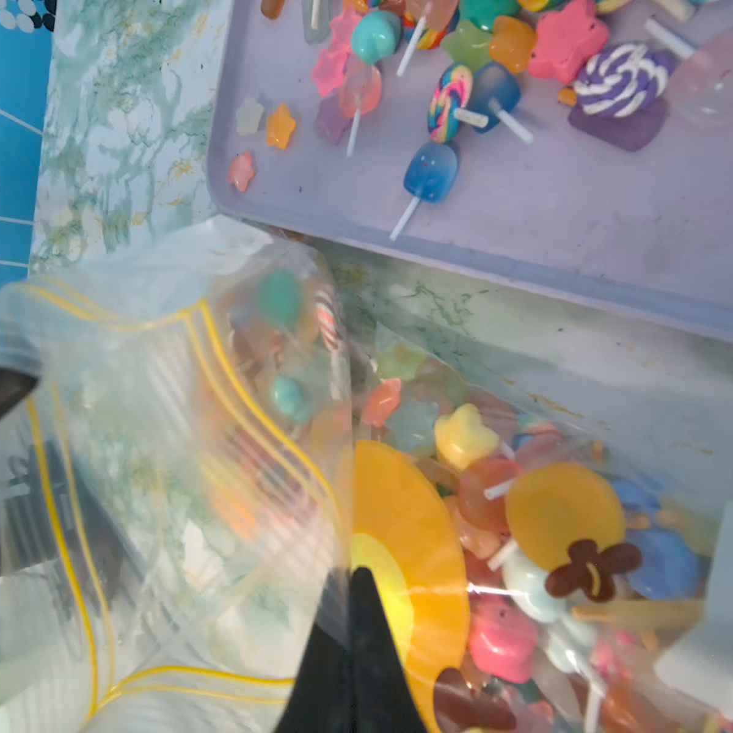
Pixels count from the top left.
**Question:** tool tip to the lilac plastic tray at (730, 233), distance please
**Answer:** I estimate 148 millimeters.

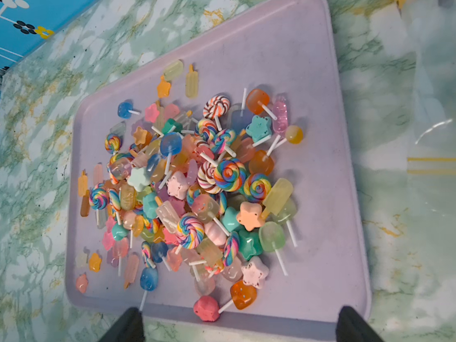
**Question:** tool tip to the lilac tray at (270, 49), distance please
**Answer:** I estimate 226 millimeters.

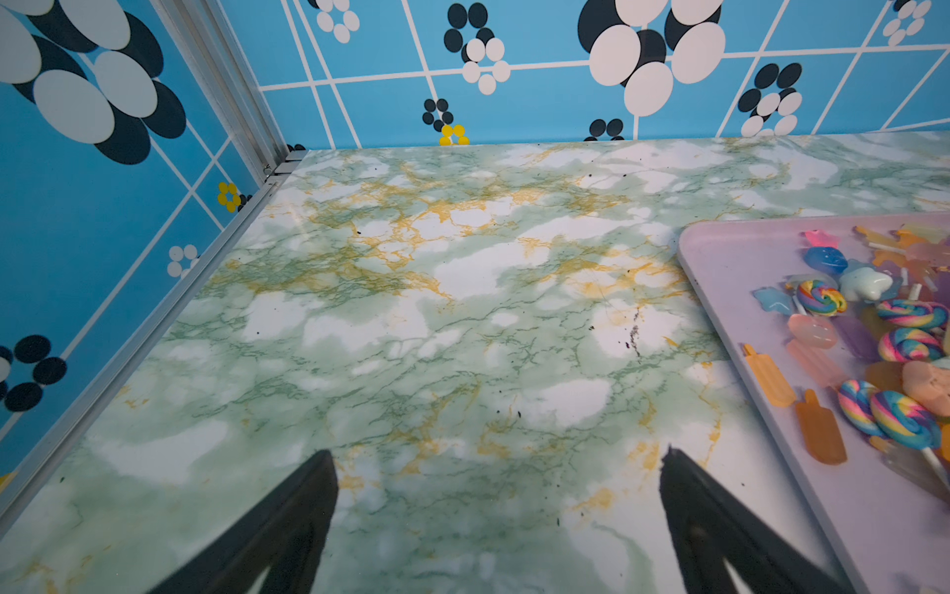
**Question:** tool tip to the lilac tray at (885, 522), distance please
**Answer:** I estimate 190 millimeters.

